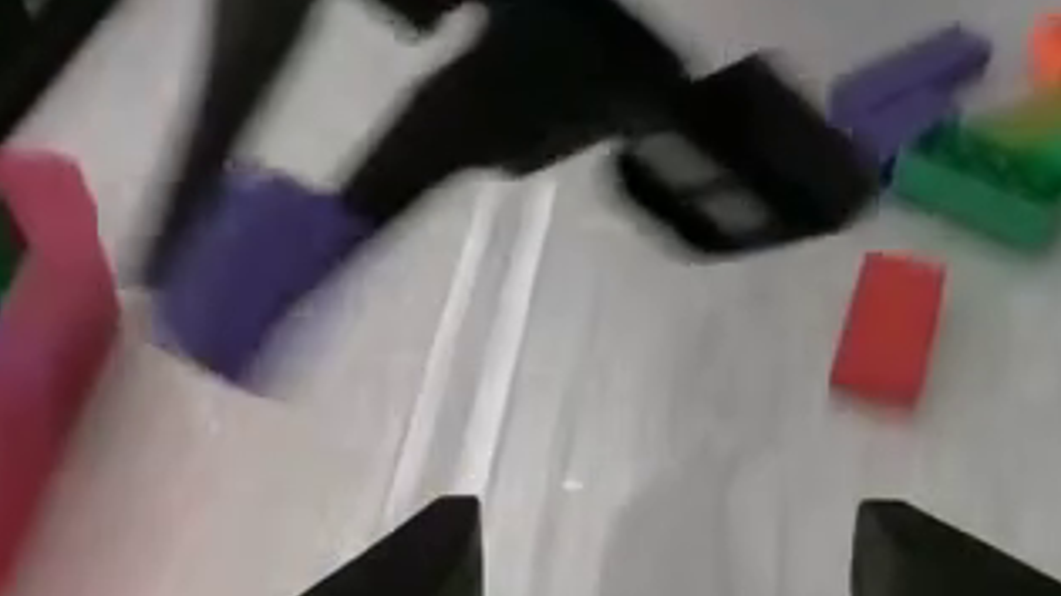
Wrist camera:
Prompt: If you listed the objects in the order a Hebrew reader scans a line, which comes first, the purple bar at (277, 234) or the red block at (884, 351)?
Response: the red block

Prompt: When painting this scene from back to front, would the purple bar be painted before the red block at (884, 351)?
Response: no

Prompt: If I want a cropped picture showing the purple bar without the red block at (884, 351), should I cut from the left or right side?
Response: right

